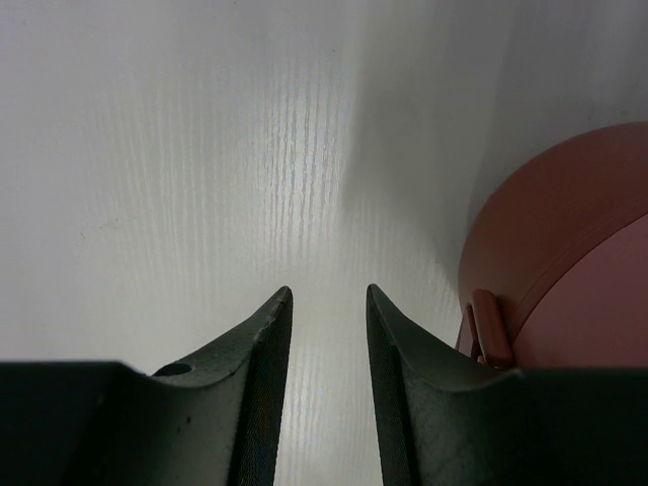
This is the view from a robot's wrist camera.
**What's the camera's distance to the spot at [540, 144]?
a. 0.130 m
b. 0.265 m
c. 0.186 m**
c

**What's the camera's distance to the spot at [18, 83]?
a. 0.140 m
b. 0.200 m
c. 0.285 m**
b

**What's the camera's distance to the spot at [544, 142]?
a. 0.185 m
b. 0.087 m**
a

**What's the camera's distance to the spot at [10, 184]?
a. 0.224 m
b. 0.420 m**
a

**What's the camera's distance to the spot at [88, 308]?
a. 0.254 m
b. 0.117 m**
a

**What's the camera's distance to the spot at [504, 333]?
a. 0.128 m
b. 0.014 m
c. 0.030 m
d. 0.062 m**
a

